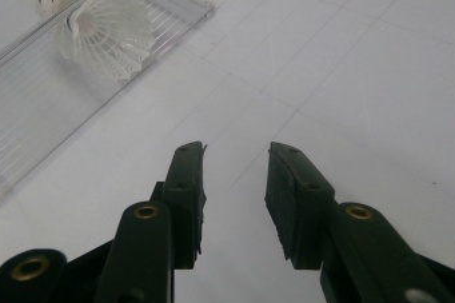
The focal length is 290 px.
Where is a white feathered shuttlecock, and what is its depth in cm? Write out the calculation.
Pixel: (104, 36)
Endpoints: (56, 40), (155, 40)
Size in the image = 155 − 56 = 99 px
Real size ≈ 8.9 cm
Distance = focal length × real size ÷ size in the image = 290 × 8.9 ÷ 99 = 26.1 cm
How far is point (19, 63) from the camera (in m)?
0.28
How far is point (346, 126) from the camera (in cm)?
18.5
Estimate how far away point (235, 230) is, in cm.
16.9
